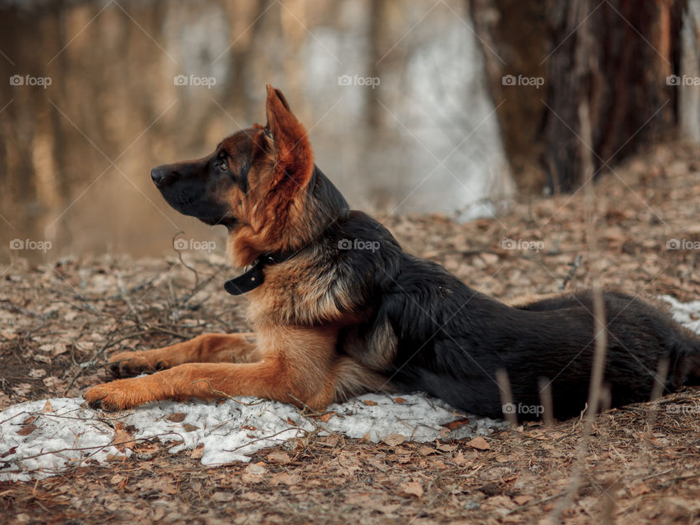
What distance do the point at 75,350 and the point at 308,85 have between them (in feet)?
54.1

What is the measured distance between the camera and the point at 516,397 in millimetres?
3735

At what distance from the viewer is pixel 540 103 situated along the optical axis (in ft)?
31.3

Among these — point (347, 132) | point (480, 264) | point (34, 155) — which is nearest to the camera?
point (480, 264)

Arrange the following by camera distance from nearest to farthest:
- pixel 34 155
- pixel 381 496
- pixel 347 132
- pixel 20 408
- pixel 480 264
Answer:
pixel 381 496 < pixel 20 408 < pixel 480 264 < pixel 34 155 < pixel 347 132

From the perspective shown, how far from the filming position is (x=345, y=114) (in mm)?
20515

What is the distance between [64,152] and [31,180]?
3.96ft

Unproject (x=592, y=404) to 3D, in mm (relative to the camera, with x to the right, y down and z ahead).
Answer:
(963, 563, 2262)

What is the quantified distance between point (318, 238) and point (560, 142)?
21.2ft

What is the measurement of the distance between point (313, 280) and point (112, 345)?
200 cm

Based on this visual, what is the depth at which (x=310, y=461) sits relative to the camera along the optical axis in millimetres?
3386

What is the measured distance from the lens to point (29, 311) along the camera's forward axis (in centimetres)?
527

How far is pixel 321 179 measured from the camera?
13.5ft

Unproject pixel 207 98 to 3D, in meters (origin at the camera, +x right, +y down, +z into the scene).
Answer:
(-4.62, -5.32, 18.24)

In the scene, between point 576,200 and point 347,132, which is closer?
point 576,200

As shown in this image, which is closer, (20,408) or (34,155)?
(20,408)

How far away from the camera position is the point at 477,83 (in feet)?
53.6

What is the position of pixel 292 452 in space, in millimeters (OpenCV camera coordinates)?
(-353, 1166, 3467)

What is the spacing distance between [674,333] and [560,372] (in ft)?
3.29

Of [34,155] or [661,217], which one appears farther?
[34,155]

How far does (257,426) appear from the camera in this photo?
12.1ft

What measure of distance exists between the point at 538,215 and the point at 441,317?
4523mm

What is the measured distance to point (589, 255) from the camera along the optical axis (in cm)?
646
